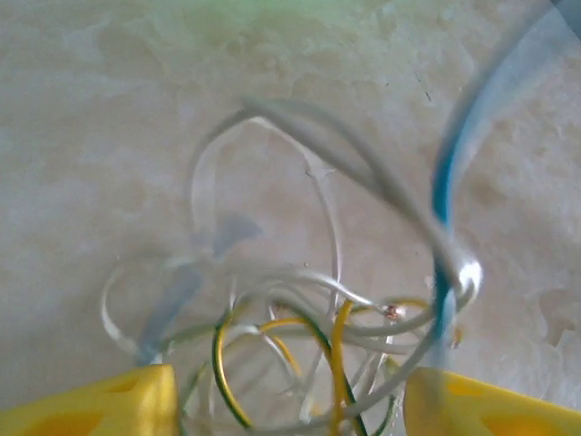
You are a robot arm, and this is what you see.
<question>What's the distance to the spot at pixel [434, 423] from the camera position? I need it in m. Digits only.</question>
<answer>0.076</answer>
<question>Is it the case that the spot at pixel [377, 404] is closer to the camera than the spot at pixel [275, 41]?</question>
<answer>Yes</answer>
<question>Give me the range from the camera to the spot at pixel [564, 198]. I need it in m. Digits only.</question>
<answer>0.305</answer>
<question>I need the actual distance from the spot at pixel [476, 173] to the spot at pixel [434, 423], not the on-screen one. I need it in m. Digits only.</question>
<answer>0.209</answer>
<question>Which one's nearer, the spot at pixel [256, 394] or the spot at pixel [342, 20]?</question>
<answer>spot at pixel [256, 394]</answer>
